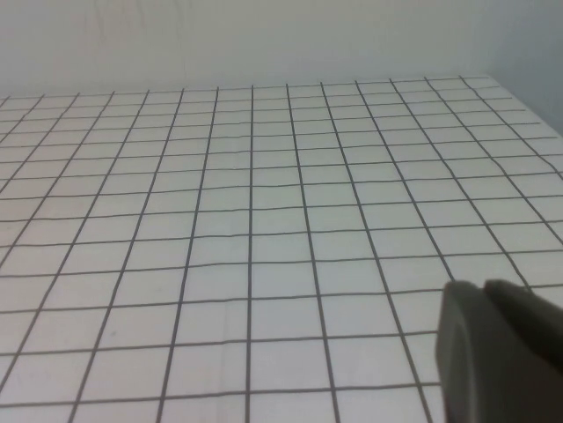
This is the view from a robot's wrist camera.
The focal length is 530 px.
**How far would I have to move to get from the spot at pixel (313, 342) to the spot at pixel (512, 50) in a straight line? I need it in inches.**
~22.0in

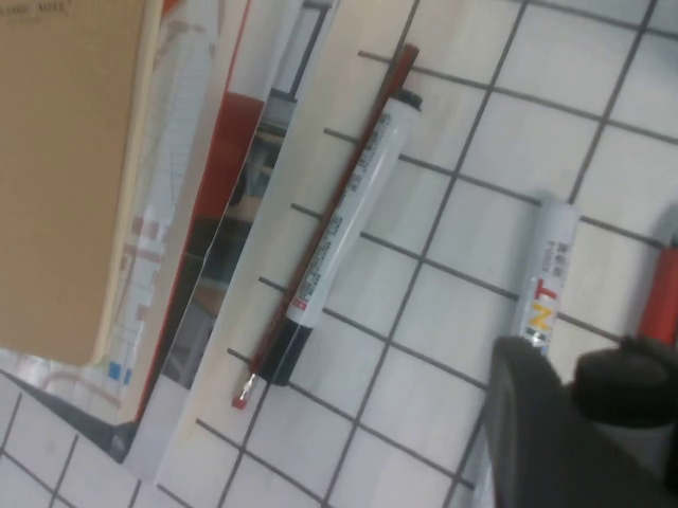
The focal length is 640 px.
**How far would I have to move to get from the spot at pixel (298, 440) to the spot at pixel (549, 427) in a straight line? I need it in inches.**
~9.6in

